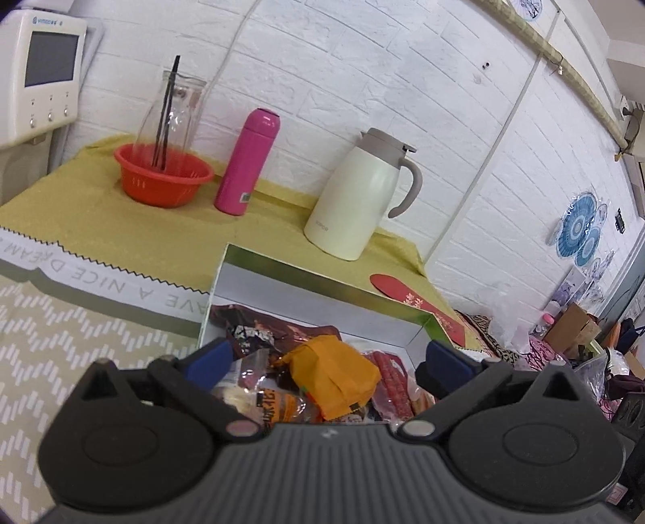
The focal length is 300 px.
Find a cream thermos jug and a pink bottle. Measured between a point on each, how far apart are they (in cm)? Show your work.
Cream thermos jug: at (354, 199), depth ≈ 54.5 cm
Pink bottle: at (261, 129), depth ≈ 45.9 cm
Gap in the image plane ≈ 19.3 cm
Depth gap = 54.5 - 45.9 = 8.6 cm
Distance = √(gap in the image plane² + depth gap²) = √(19.3² + 8.6²) = 21.1 cm
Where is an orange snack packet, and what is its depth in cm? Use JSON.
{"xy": [341, 381], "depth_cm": 21.4}
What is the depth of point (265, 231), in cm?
53.4
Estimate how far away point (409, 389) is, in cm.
28.6
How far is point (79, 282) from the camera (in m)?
0.216
